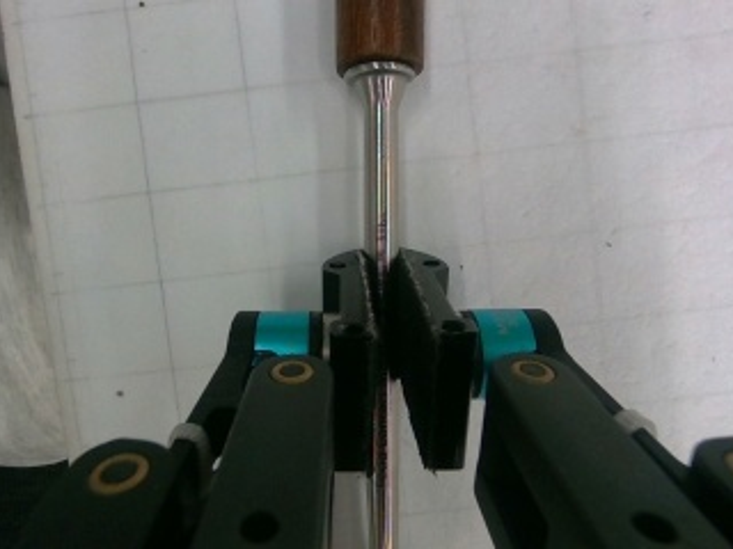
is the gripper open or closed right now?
it's closed on the metal shaft.

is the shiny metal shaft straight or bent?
it's straight

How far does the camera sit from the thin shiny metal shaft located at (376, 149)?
3.9 inches

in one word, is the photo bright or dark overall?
bright

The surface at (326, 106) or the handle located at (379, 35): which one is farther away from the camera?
The surface at (326, 106)

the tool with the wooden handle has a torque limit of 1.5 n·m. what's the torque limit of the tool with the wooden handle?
its torque limit is 1.5 n·m.

